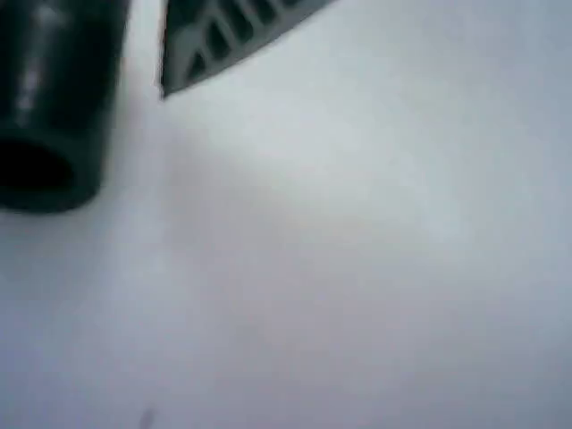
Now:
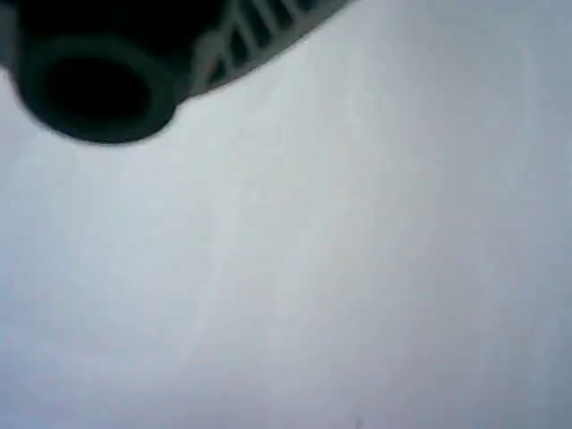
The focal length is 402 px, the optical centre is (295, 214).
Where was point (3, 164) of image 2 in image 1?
out of view
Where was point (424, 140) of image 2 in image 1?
out of view
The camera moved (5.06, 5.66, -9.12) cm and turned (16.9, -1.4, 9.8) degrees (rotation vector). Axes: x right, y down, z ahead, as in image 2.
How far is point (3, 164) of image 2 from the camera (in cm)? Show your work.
In image 1: out of view, so can't triangulate
Depth by eye ~ 22.8 cm
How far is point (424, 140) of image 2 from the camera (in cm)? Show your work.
In image 1: out of view, so can't triangulate
Depth by eye ~ 22.2 cm
